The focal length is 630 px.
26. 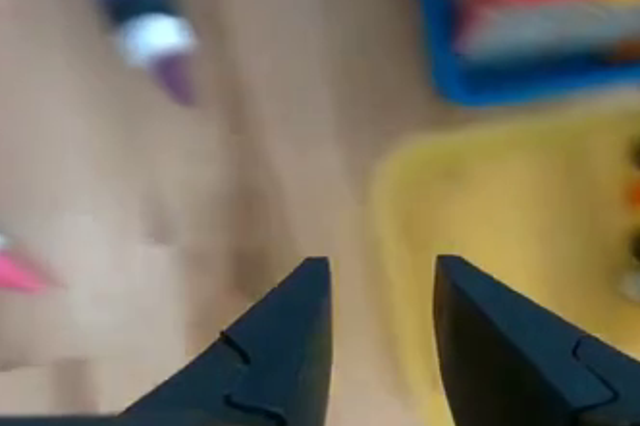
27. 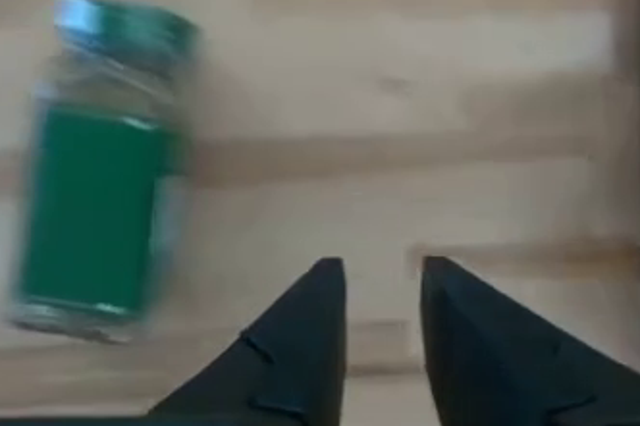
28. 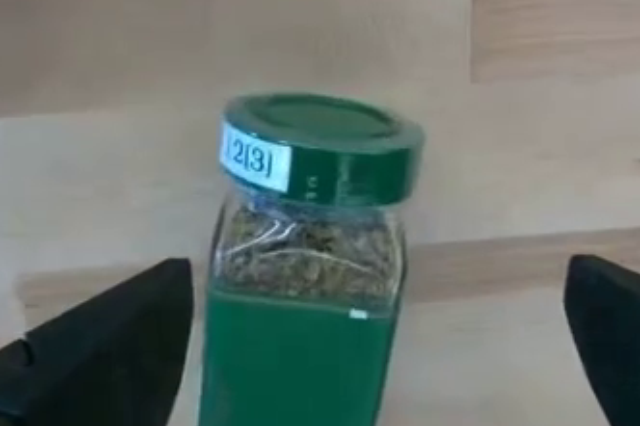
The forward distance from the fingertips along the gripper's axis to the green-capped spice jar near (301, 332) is two centimetres.
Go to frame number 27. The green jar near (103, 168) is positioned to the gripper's left.
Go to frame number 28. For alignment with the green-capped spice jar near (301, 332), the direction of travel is left.
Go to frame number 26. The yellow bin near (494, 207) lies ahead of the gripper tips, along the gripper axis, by twenty centimetres.
